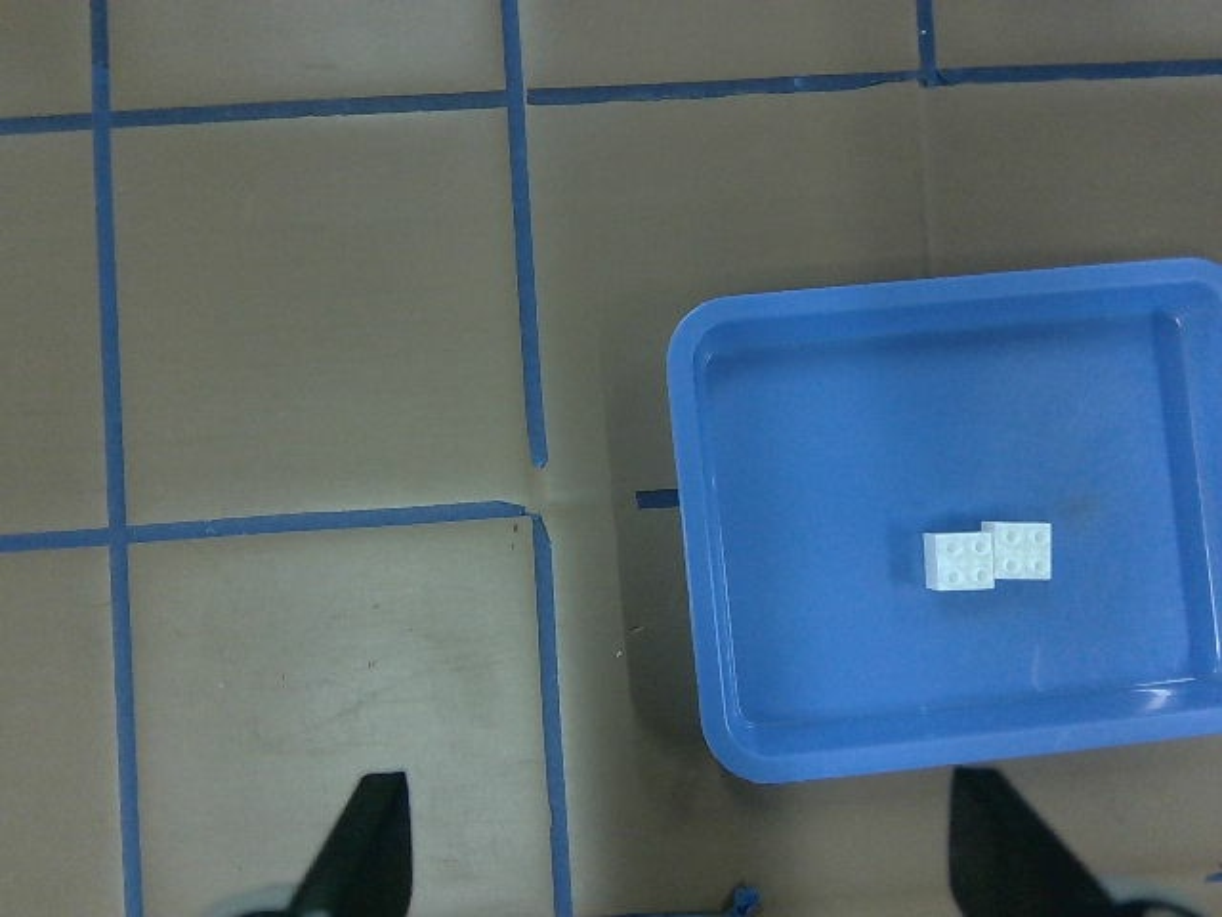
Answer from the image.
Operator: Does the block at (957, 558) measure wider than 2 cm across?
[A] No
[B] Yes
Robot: [B]
